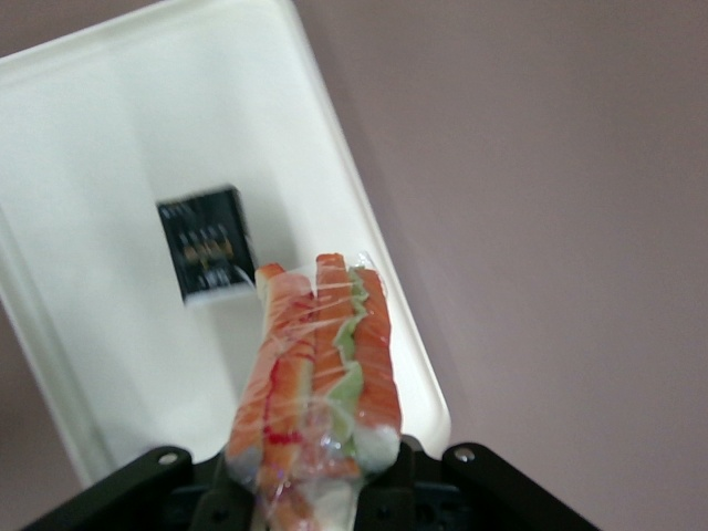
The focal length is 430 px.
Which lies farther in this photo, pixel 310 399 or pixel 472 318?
pixel 472 318

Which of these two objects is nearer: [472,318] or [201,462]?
[201,462]

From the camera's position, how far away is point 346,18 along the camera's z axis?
0.32m

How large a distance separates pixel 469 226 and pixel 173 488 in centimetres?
27.7

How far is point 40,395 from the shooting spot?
1.012ft

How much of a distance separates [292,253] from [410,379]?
13.1cm

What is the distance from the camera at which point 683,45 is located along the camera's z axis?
0.33 meters

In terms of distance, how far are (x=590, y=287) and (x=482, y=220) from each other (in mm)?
102

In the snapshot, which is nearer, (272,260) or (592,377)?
(272,260)

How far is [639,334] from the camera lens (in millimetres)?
339

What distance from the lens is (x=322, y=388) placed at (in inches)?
4.01

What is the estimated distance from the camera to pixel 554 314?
1.095 ft

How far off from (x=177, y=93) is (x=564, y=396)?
37.6 cm

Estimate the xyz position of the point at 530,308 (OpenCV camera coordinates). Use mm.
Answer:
(134, 33, 332)

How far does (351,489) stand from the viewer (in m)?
0.09

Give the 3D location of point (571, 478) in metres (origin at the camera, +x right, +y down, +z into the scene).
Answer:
(0.171, 0.171, 0.340)

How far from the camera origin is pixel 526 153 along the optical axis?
1.074ft

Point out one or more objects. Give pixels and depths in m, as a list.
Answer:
- tray (100,166): 0.306 m
- sandwich (315,365): 0.108 m
